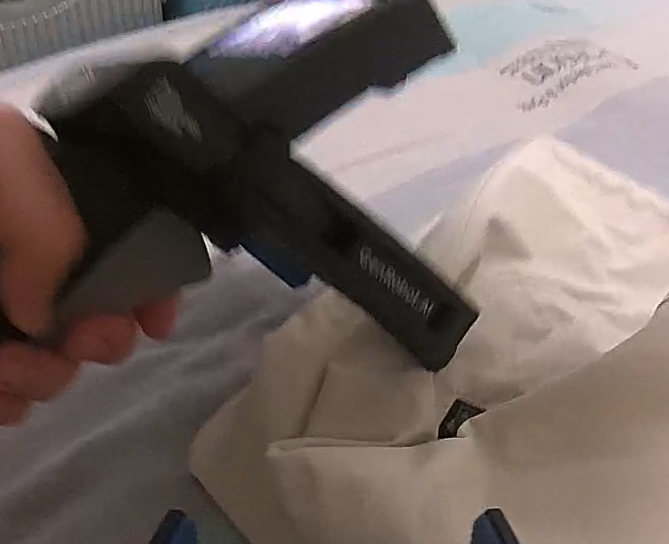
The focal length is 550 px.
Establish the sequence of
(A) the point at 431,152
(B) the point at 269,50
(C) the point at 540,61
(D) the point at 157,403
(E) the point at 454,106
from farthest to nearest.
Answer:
(C) the point at 540,61
(E) the point at 454,106
(A) the point at 431,152
(D) the point at 157,403
(B) the point at 269,50

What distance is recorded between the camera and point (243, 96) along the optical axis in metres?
0.14

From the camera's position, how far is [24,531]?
0.584 ft

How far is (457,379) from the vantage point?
22.0 centimetres

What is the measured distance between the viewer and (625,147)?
1.697 feet

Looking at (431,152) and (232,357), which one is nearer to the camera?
(232,357)

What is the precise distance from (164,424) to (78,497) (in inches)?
1.98

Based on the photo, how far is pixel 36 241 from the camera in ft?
0.36

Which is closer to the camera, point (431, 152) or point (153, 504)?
point (153, 504)

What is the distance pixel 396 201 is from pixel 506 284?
155 mm

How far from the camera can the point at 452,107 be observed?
0.55 metres

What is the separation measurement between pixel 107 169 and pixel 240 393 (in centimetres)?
13.5

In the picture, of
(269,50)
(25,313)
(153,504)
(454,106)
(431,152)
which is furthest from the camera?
(454,106)

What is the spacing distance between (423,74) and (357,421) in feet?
1.64

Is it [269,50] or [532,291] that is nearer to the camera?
[269,50]

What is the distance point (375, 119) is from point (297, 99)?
1.196ft

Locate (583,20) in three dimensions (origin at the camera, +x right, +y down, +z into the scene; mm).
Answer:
(406, -447, 794)

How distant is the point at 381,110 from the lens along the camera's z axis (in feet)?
1.71

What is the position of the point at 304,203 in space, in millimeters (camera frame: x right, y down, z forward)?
(-9, -20, 160)

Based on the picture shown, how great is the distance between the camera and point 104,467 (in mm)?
206

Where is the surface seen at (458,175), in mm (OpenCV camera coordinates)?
(100, -81, 438)

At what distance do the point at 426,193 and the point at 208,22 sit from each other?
52.0 cm

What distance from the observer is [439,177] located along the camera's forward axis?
43.2 centimetres
